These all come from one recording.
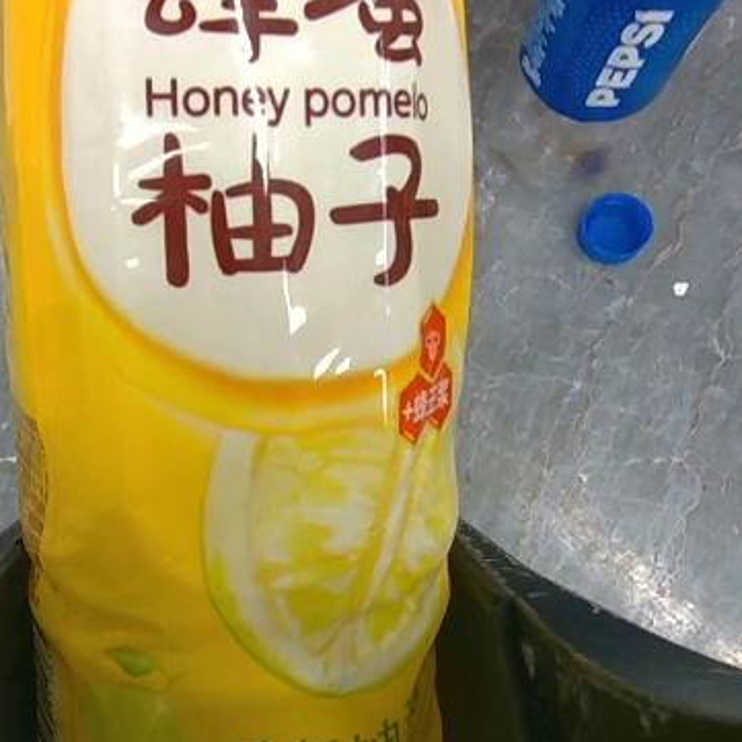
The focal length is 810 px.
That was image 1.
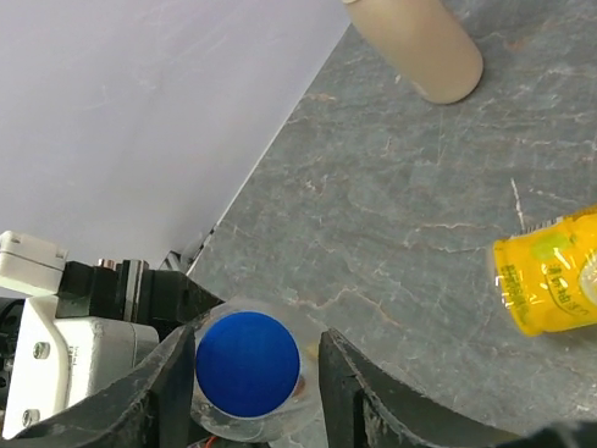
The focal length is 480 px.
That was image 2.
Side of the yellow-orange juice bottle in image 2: right.
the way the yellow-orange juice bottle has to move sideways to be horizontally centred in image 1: right.
